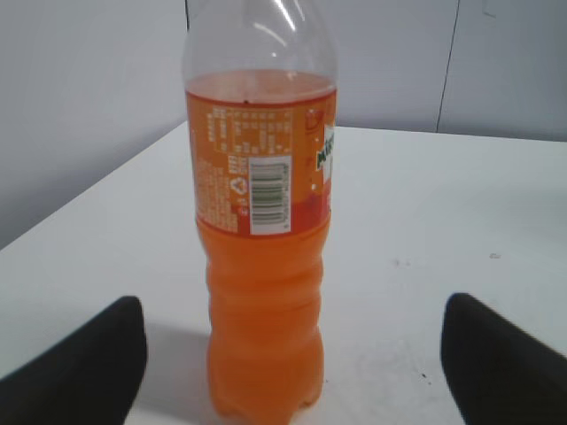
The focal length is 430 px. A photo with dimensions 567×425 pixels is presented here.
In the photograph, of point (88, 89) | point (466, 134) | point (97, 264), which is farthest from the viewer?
point (466, 134)

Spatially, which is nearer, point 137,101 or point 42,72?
point 42,72

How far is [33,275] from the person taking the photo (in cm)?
34.2

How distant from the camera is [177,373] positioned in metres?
0.27

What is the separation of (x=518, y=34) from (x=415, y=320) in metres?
0.49

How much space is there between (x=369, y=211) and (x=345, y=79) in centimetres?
32.8

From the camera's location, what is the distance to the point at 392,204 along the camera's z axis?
47.2cm

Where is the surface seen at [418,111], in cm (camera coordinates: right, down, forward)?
(21.6, -14.5, 71.1)

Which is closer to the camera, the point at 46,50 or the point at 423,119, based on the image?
the point at 46,50

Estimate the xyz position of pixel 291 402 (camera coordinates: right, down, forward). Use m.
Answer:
(0.003, 0.110, 0.237)

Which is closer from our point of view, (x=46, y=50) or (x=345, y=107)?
(x=46, y=50)

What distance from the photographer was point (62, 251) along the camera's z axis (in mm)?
373

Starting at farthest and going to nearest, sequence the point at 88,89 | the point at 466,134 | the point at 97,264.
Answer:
the point at 466,134 → the point at 88,89 → the point at 97,264

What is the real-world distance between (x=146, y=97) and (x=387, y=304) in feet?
1.54

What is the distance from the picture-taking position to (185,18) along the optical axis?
0.69m

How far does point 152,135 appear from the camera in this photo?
65.6 cm

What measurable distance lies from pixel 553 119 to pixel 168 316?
63.3 centimetres

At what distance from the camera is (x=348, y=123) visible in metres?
0.74

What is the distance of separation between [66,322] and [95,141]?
0.29 meters

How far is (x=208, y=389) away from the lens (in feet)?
0.86

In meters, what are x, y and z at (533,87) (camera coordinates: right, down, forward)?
(0.363, -0.166, 0.643)

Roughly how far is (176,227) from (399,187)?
25.6 centimetres

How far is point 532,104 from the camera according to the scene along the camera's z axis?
2.154 feet
